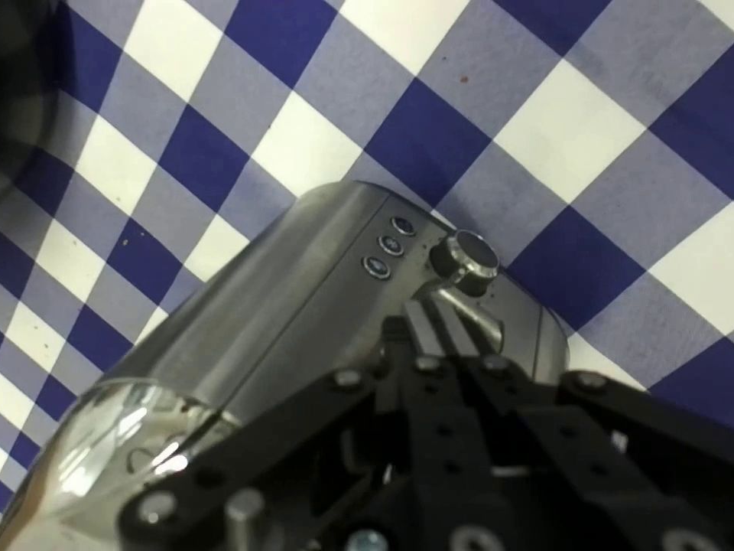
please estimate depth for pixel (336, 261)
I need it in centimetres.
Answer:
19.4 centimetres, roughly.
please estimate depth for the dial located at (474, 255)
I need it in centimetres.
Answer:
22.0 centimetres, roughly.
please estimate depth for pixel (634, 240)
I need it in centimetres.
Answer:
25.2 centimetres, roughly.
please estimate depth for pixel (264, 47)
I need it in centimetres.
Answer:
26.5 centimetres, roughly.
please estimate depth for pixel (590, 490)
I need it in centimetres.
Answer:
8.6 centimetres, roughly.
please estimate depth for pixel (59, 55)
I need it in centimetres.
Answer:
29.6 centimetres, roughly.
